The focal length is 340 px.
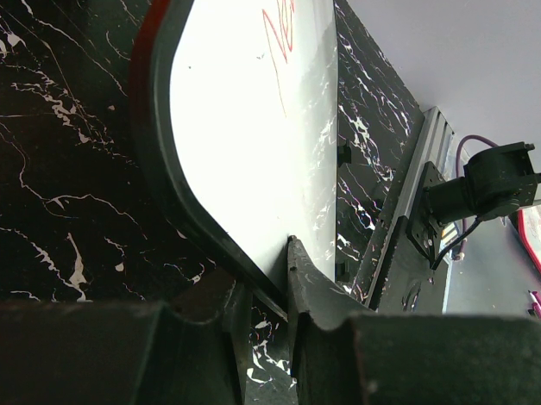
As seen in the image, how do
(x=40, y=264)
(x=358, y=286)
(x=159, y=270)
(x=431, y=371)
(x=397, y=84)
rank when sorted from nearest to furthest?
(x=431, y=371) < (x=40, y=264) < (x=159, y=270) < (x=358, y=286) < (x=397, y=84)

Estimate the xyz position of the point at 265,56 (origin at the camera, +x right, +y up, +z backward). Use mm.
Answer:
(-2, 53, -121)

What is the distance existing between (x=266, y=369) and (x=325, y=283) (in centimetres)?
20.6

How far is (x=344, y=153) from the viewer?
0.435 metres

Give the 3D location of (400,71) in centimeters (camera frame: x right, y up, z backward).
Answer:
(27.5, 27.6, -70.6)

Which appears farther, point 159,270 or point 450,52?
point 450,52

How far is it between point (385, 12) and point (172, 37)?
0.726m

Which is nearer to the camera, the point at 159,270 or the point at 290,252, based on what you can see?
the point at 290,252

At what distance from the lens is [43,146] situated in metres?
0.223

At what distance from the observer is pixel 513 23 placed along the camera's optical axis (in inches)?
23.16

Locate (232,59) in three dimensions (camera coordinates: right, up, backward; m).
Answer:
(-0.010, 0.038, -0.091)

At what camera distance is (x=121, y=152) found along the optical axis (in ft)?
0.842

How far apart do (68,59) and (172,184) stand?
0.259 metres

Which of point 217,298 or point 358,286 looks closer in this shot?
point 217,298

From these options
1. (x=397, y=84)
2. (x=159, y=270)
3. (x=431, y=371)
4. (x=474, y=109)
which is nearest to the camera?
(x=431, y=371)

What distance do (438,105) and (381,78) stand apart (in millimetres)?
208

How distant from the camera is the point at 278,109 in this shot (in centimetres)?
13.8

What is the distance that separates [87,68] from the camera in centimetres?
26.2

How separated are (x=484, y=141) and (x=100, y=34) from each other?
2.521ft

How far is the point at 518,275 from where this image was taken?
72.1 cm

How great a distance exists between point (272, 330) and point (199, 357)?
0.823 feet

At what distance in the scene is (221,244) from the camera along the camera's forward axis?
3.15 inches

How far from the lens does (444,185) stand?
0.509 meters
